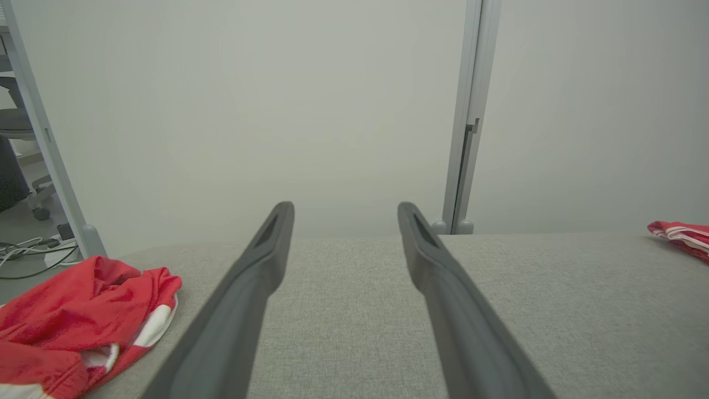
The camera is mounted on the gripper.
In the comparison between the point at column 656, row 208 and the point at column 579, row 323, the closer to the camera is the point at column 579, row 323.
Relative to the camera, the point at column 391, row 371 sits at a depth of 21.2 cm.
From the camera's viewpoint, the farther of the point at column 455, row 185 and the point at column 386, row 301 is the point at column 455, row 185.
